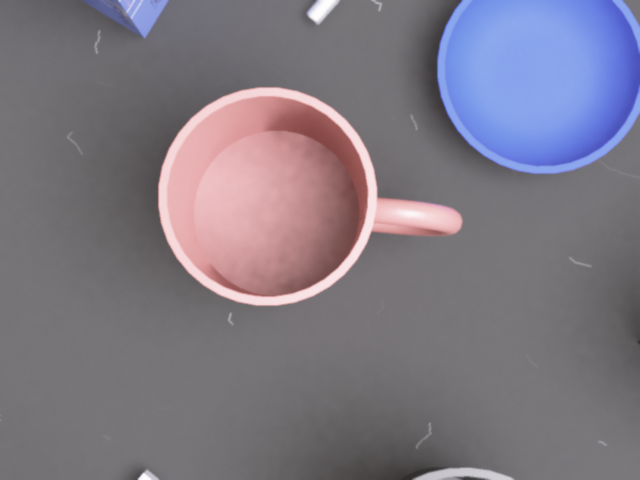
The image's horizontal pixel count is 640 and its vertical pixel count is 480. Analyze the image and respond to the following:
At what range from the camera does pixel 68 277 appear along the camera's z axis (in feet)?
1.756

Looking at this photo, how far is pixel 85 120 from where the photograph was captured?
1.767 ft

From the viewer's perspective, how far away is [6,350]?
534 mm

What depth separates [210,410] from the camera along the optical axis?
0.533m

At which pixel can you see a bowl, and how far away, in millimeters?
[541, 79], 536 millimeters

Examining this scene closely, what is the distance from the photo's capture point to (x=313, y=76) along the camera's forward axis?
1.770 feet

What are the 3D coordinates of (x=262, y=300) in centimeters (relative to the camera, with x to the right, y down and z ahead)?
(-2.1, 2.2, 43.6)

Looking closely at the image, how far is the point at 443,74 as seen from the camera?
0.515 metres

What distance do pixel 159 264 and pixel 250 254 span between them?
4.1 centimetres

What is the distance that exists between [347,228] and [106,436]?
14.2cm

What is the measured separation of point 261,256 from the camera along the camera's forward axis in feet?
1.745

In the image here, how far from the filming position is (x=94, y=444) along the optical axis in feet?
1.746

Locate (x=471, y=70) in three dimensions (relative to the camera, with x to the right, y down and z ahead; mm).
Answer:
(68, -76, 534)

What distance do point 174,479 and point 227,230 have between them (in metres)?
0.113

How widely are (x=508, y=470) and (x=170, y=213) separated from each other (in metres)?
0.200
